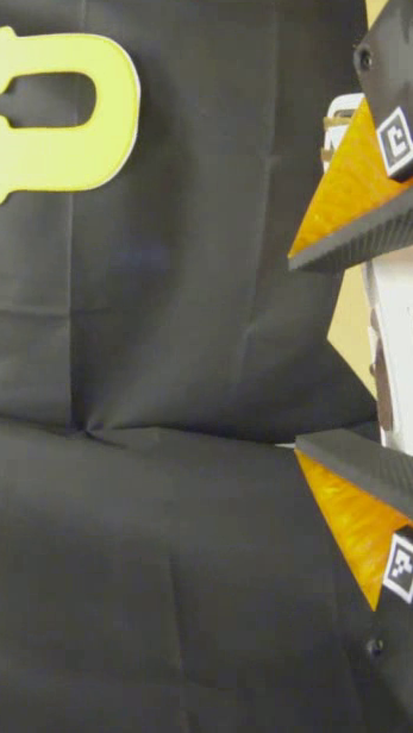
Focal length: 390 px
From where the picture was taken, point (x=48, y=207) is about 59.6 cm away.
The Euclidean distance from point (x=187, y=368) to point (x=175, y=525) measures 32.8 cm.
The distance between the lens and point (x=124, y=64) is 49.1 cm.
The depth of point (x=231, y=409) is 89.1 cm.
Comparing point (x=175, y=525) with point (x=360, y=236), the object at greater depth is point (x=175, y=525).
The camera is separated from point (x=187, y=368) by 81.3 cm.
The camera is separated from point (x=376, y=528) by 9.4 cm.
